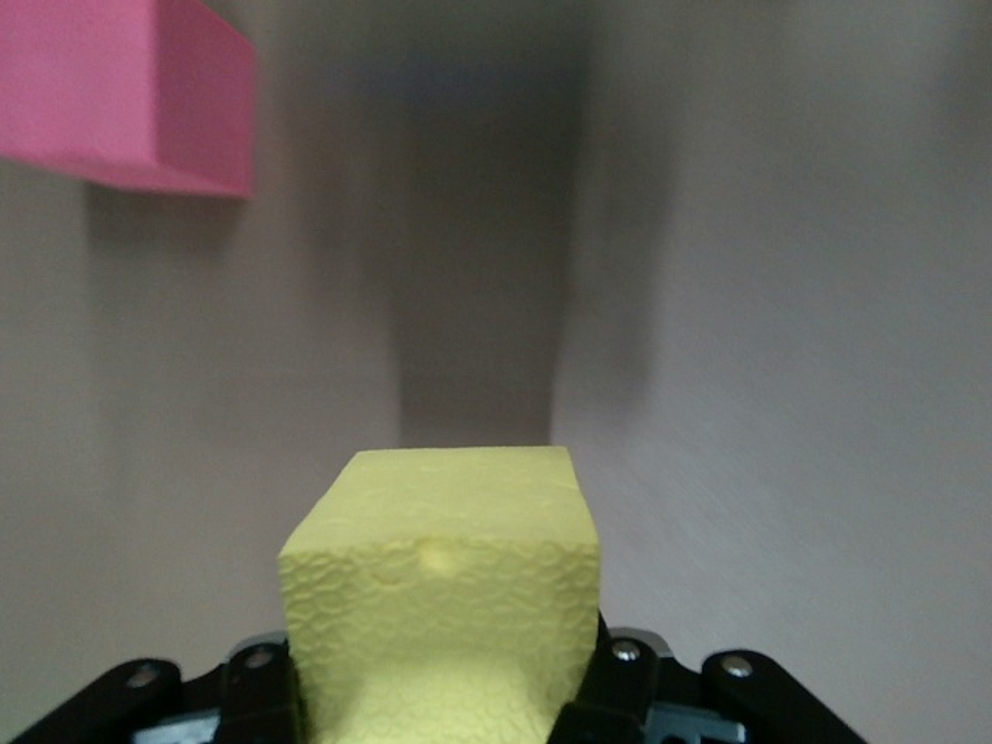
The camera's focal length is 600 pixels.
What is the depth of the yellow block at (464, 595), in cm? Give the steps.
Real span ≈ 5.7 cm
Edges: (284, 595), (597, 595)
Span in pixels = 597 − 284 = 313 px
Distance = focal length × real span / span in pixels = 600 × 5.7 / 313 = 10.9 cm
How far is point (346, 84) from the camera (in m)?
0.23
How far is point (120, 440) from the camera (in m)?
0.27
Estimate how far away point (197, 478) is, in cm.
26.4
